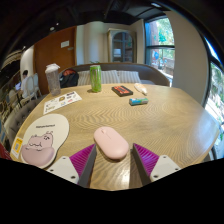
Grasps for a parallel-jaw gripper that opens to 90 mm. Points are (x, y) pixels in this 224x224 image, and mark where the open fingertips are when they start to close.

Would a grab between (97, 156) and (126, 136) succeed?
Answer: Yes

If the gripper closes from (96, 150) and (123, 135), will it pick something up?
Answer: Yes

